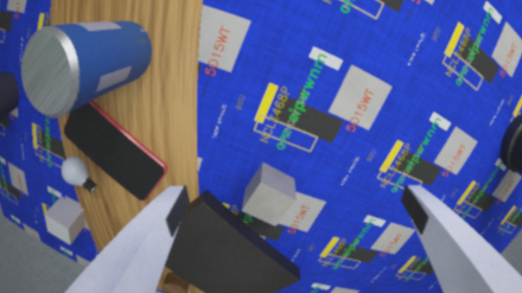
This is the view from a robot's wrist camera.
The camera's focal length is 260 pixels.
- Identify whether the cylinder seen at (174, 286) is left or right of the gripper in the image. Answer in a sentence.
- Relative to the gripper, the cylinder seen at (174, 286) is on the left.
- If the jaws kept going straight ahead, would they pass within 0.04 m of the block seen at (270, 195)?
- no
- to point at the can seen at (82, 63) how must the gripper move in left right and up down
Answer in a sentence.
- The gripper is lined up with the can seen at (82, 63) once it moves 0.135 m to the left and 0.066 m up.
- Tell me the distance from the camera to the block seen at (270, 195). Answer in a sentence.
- The distance between the lens and the block seen at (270, 195) is 0.261 m.
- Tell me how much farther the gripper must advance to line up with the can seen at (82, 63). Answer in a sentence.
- The gripper's remaining advance to be level with the can seen at (82, 63) is 0.043 m.
